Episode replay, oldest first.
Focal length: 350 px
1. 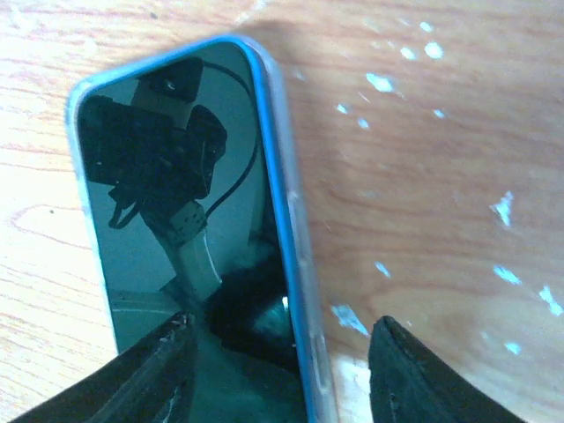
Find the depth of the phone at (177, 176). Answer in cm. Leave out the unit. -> 10.5
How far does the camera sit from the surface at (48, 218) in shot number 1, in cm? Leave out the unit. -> 13.9
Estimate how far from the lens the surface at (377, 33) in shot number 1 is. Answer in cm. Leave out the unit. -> 9.5
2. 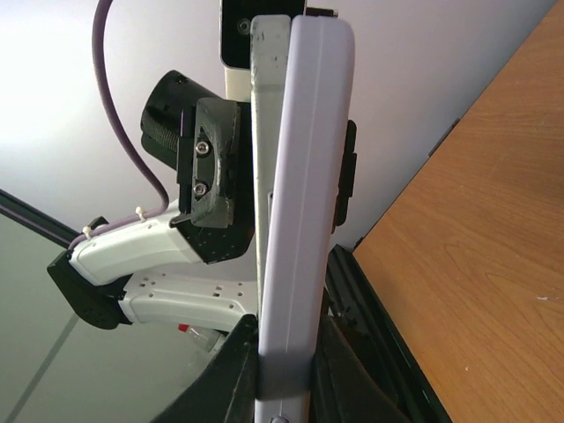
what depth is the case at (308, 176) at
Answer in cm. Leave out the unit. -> 7.3
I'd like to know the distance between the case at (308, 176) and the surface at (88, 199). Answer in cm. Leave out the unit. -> 74.2
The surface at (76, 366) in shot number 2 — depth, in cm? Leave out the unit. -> 91.1
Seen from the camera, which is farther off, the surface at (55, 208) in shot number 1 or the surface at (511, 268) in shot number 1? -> surface at (55, 208) in shot number 1
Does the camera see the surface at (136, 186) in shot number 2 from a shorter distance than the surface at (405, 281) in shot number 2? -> no
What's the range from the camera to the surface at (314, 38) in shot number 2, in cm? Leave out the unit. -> 6.8
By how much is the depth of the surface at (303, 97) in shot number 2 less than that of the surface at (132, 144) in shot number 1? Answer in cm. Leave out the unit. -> 3.8
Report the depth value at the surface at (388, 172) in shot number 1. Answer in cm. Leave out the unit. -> 9.9
